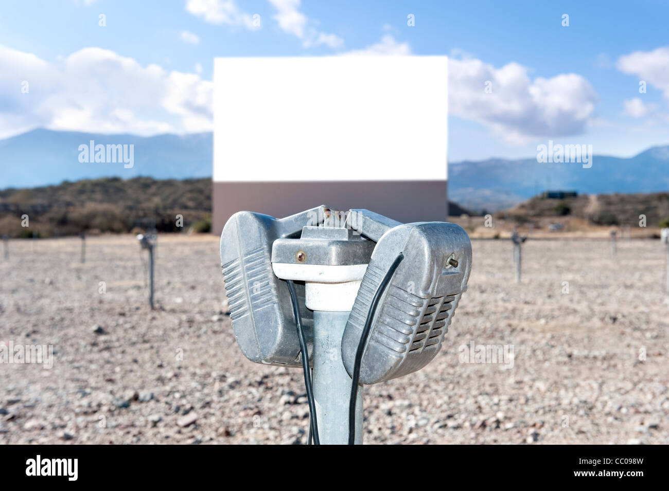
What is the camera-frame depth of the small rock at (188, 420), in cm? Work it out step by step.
Edges: (177, 425), (198, 415)
Actual size across the view ≈ 14.8 cm
Size in the image = √((198 - 177)² + (425 - 415)²) = 23 px
Focal length ≈ 580 px
Depth = focal length · actual size / size in the image = 580 · 14.8 / 23 = 373.2 cm
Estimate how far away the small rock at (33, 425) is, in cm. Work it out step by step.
Edges: (23, 424), (44, 424)
Actual size across the view ≈ 13.0 cm
Size in the image = 44 - 23 = 21 px
Depth = focal length · actual size / size in the image = 580 · 13.0 / 21 = 359.0 cm
